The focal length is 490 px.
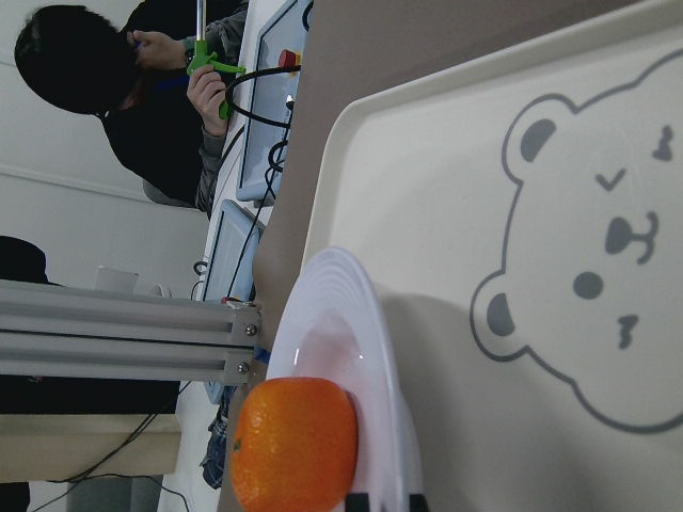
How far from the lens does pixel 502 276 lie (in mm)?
204

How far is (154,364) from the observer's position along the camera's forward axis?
39.1 cm

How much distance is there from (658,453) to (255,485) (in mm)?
134

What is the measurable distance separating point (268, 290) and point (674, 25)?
0.352 m

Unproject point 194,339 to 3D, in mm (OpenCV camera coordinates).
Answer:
(-120, 70, 403)

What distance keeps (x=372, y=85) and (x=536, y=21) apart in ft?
0.440

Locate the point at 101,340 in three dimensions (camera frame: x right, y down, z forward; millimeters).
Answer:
(-181, 66, 372)

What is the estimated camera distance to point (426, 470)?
0.229m

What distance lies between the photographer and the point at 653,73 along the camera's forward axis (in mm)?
158

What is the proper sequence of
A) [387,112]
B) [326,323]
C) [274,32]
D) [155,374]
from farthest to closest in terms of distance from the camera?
[274,32] → [155,374] → [387,112] → [326,323]

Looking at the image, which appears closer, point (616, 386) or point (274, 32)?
point (616, 386)

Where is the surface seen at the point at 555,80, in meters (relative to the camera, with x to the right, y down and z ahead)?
(0.084, -0.068, 0.193)

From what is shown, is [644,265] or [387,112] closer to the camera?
[644,265]

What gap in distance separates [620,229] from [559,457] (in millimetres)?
80

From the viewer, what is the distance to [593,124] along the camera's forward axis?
0.175 metres

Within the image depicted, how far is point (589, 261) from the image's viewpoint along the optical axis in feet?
0.558

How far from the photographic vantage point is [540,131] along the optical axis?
19.6 cm

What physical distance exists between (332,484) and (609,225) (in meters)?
0.136

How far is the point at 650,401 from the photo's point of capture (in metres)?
0.146

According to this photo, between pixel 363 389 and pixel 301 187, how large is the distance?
235mm

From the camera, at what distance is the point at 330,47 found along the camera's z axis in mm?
398

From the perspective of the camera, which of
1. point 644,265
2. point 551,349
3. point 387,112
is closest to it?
point 644,265

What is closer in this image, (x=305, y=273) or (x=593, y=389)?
(x=593, y=389)
